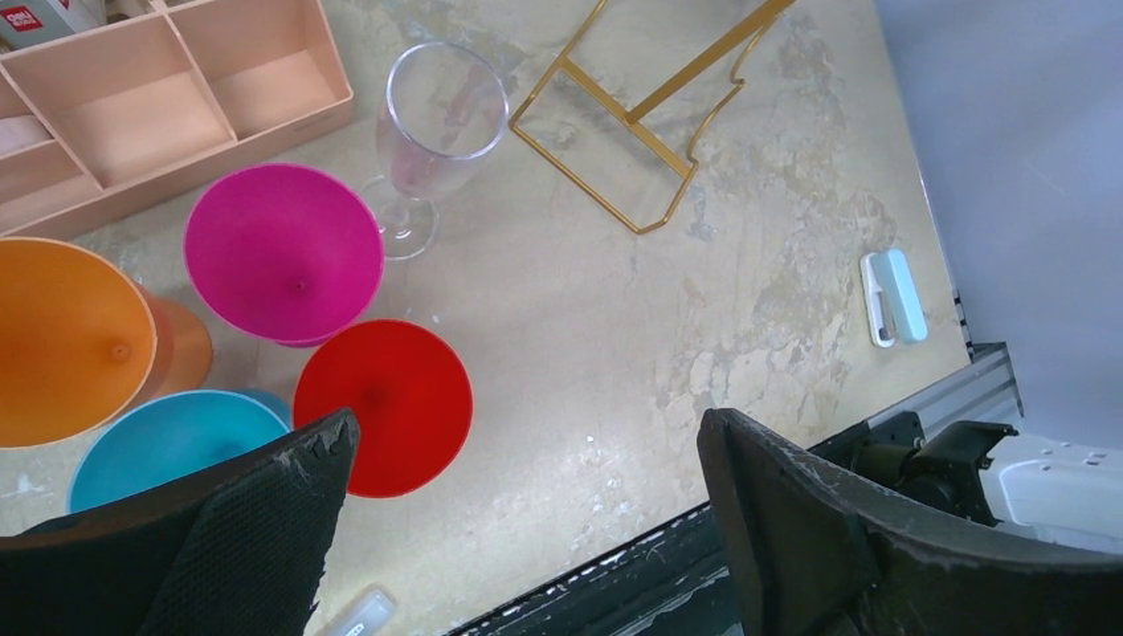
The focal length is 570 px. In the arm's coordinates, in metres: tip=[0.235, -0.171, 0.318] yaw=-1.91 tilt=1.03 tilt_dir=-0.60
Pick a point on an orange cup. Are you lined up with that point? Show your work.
Orange cup: pixel (103, 345)
Going straight down, the gripper lands at: (433, 412)
Error right in the image ≈ -0.167 m
Error up in the image ≈ 0.035 m
Image right, in the arm's axes = (cos(yaw), sin(yaw)) = (cos(-1.91), sin(-1.91)) = (-0.333, -0.943)
Image up, in the arm's axes = (-sin(yaw), cos(yaw)) = (0.943, -0.333)
Move = error right * image right + error up * image up = -0.167 * (-0.333, -0.943) + 0.035 * (0.943, -0.333) = (0.089, 0.146) m
New position = tip + move = (0.235, -0.171) + (0.089, 0.146) = (0.324, -0.025) m
Distance to move = sqrt(0.089^2 + 0.146^2) = 0.171 m
Lined up (within 0.02 m)? 0.171 >= 0.02, so no
